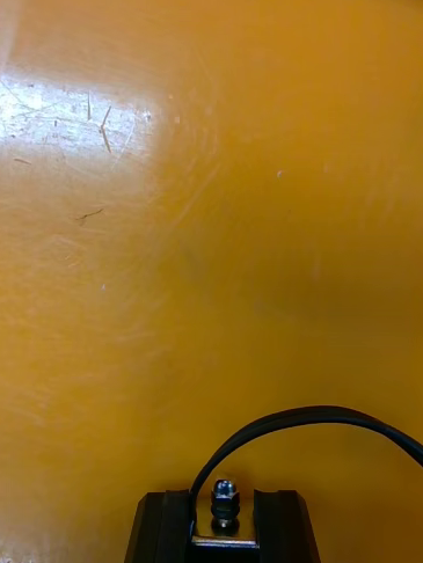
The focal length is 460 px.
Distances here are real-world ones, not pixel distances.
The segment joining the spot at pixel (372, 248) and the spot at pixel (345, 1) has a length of fifty-three millimetres.
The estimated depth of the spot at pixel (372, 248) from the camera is one hundred two millimetres.
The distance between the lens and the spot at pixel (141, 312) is one hundred millimetres.
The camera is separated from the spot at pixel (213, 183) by ninety-eight millimetres.
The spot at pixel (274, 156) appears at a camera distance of ninety-nine millimetres.
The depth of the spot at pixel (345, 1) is ninety-seven millimetres.
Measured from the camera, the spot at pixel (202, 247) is ninety-nine millimetres away.
